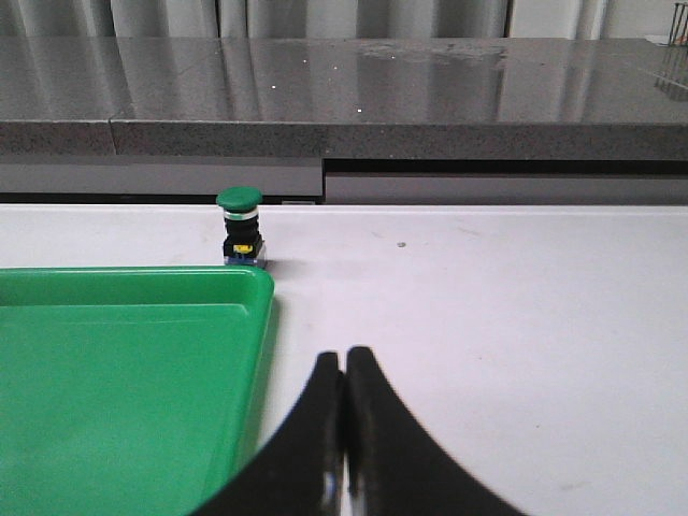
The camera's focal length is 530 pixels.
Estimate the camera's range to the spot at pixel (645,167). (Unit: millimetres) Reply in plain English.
In this image, the depth of the spot at pixel (645,167) is roughly 595 mm.

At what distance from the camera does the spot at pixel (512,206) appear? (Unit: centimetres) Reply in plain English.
The camera is separated from the spot at pixel (512,206) by 60 cm.

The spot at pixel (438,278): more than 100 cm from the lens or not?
No.

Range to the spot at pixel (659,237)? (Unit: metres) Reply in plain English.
The spot at pixel (659,237) sits 0.54 m from the camera.

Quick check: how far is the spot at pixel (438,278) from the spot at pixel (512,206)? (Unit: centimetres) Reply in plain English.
A straight line from the spot at pixel (438,278) to the spot at pixel (512,206) would be 19 cm long.

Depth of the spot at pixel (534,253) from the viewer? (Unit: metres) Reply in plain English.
The depth of the spot at pixel (534,253) is 0.51 m.

